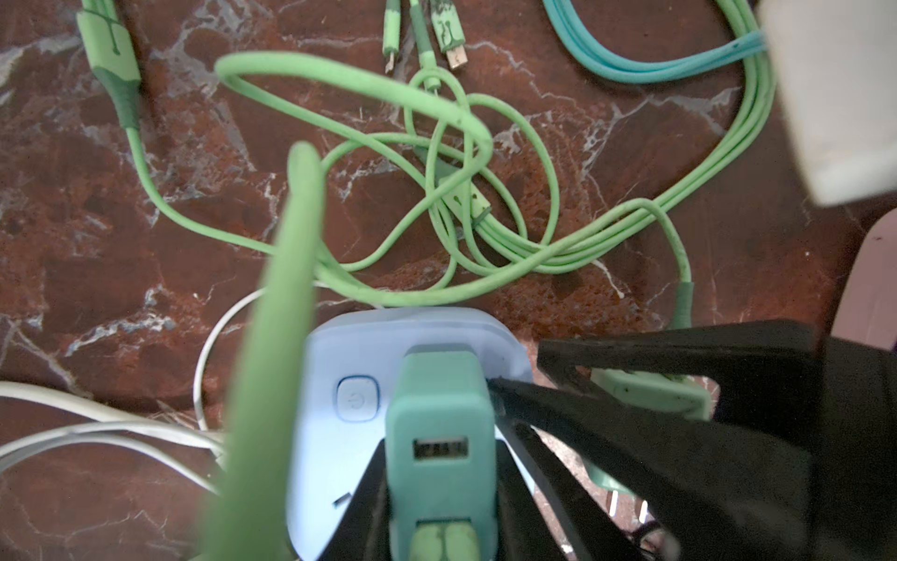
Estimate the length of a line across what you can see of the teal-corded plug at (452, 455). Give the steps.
Actual size ≈ 2.5 cm
Endpoints: (386, 457), (495, 455)
Size in the image = √((495 − 386)² + (457 − 455)²) = 109 px
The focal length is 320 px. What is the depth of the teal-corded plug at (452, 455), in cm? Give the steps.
Distance = focal length × actual size ÷ size in the image = 320 × 2.5 ÷ 109 = 7.3 cm
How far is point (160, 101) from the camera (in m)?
0.139
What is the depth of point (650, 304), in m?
0.149
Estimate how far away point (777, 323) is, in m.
0.089
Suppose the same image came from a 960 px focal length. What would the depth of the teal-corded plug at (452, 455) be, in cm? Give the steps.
Distance = focal length × actual size ÷ size in the image = 960 × 2.5 ÷ 109 = 22.0 cm
